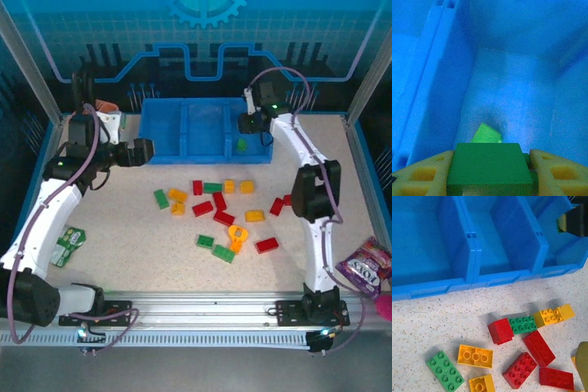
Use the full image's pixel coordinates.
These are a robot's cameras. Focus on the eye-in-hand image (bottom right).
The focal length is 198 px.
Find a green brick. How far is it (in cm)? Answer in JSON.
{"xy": [445, 372], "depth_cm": 31.9}
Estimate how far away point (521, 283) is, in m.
0.476
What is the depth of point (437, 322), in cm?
37.0
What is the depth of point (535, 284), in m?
0.490
